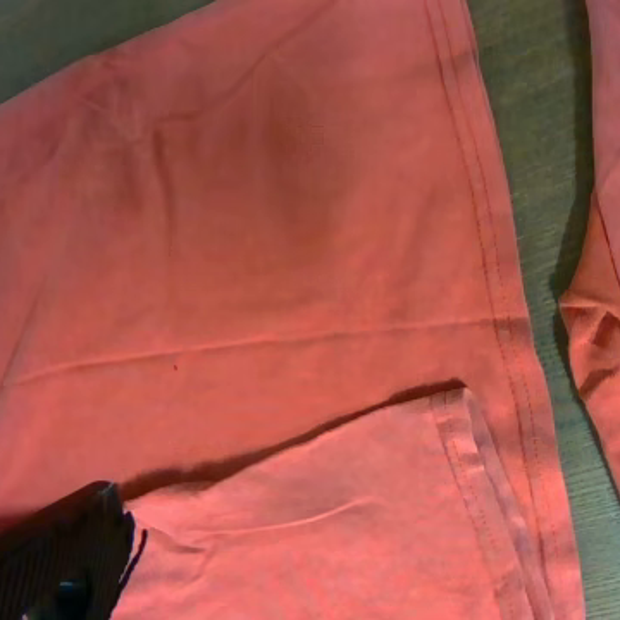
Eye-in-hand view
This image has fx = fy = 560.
How big is the gap between the gripper tips and the red cloth at pixel <185, 259>? 20.2 centimeters
